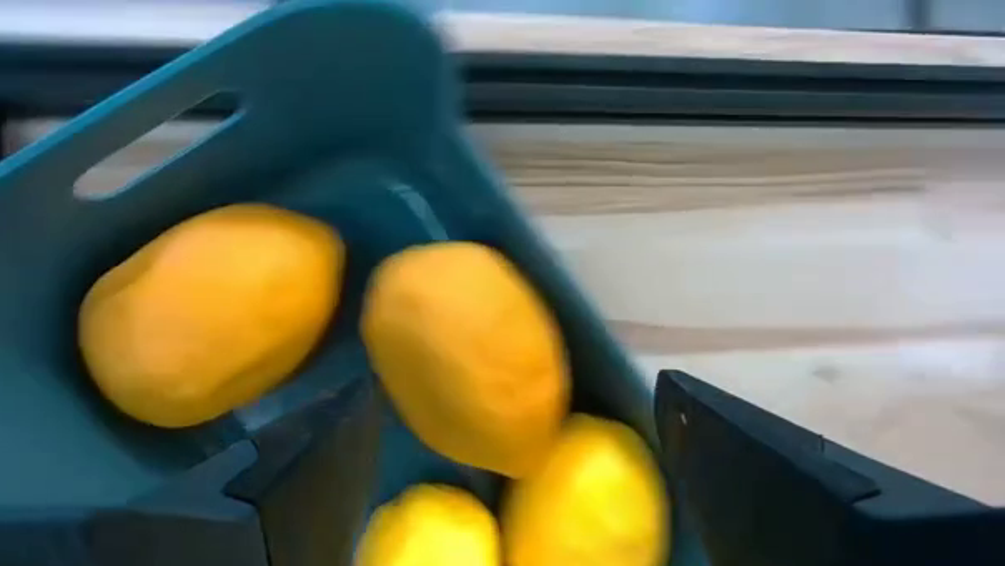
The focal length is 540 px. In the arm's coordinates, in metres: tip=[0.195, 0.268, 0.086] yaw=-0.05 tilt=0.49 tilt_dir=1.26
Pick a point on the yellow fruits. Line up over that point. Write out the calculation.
Yellow fruits: pixel (465, 360)
Spot straight below the gripper: (493, 390)
Offset right in the picture ~ -0.007 m
Offset up in the picture ~ 0.009 m
Picture right, in the arm's axes = (cos(yaw), sin(yaw)) = (cos(-0.05), sin(-0.05)) = (0.999, -0.050)
Picture up, in the arm's axes = (-sin(yaw), cos(yaw)) = (0.050, 0.999)
Move = offset right * picture right + offset up * picture up = -0.007 * (0.999, -0.050) + 0.009 * (0.050, 0.999) = (-0.007, 0.009) m
Goal = tip + move = (0.195, 0.268) + (-0.007, 0.009) = (0.188, 0.277) m
Distance to move = sqrt((-0.007)**2 + 0.009**2) = 0.011 m
Lined up before moving (within 0.02 m)? 0.011 < 0.02, so yes
